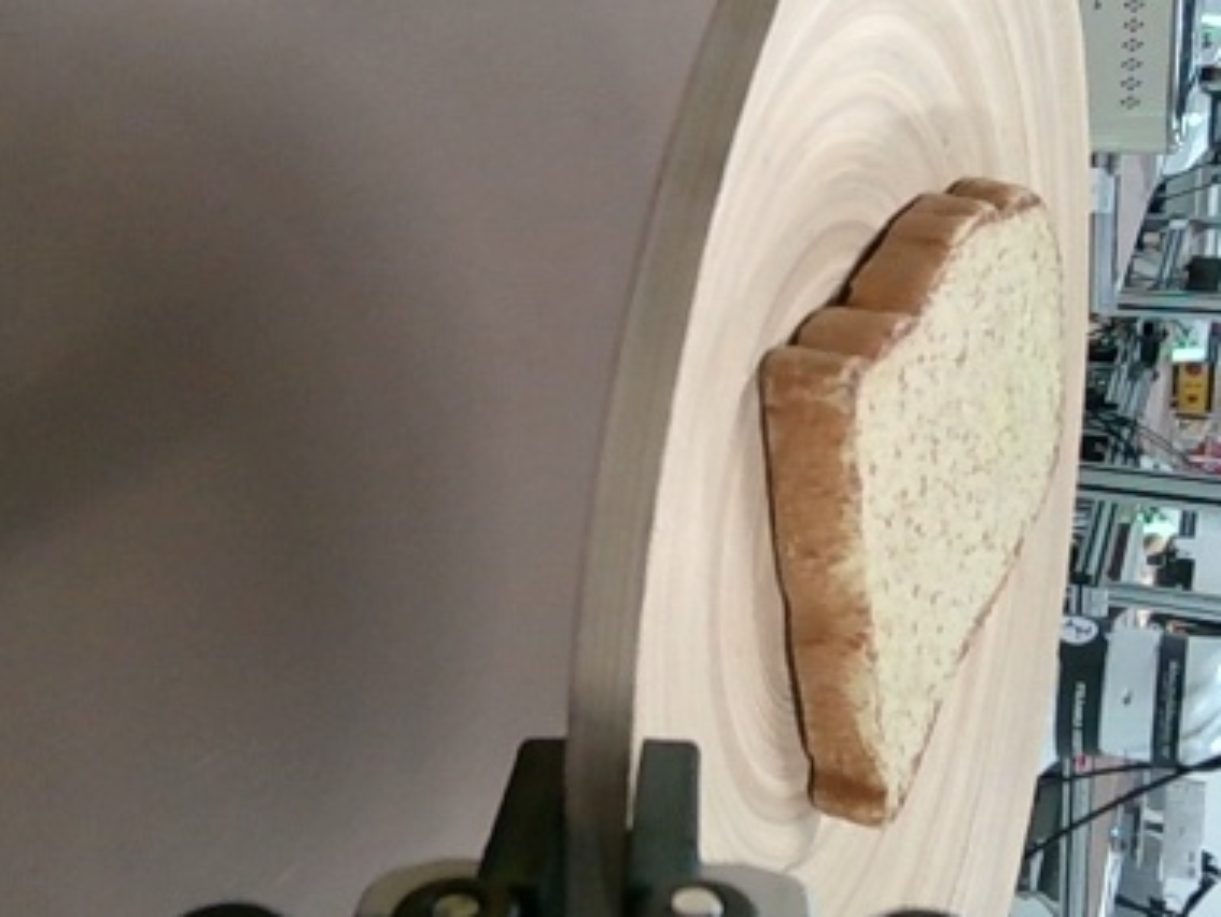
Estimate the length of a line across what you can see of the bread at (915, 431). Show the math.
Real span: about 10.9 cm
Edges: (904, 211), (930, 727)
Span in pixels = sqrt((930 - 904)^2 + (727 - 211)^2) = 517 px
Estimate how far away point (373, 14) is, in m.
0.354
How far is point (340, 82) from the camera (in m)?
0.344
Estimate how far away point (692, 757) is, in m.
0.155
